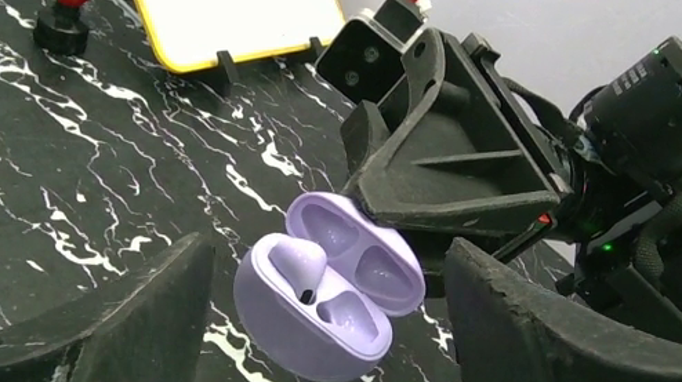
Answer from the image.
what sideways move puts the gripper in line with the lavender earbud at column 297, row 258 in inches? 0.3 inches to the left
How far apart are the fingertips and the lavender charging case at column 319, row 290 in inches? 0.5 inches
